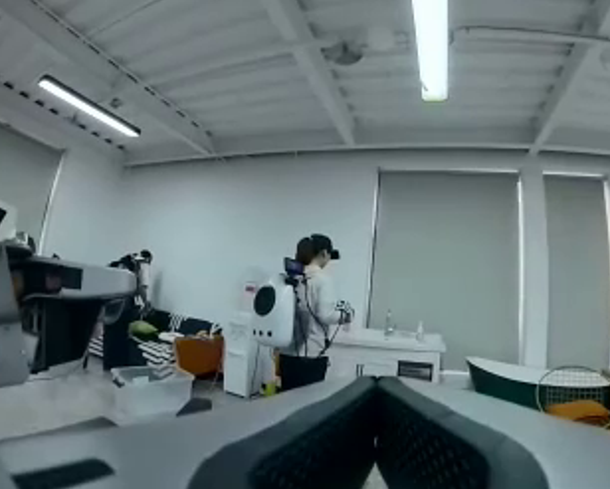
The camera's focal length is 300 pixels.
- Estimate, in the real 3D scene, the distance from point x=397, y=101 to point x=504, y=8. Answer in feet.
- 4.1ft
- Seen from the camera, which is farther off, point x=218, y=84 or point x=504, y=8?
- Point x=218, y=84
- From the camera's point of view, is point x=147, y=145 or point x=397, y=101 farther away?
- Point x=147, y=145
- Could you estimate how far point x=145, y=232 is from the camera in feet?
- 13.9ft
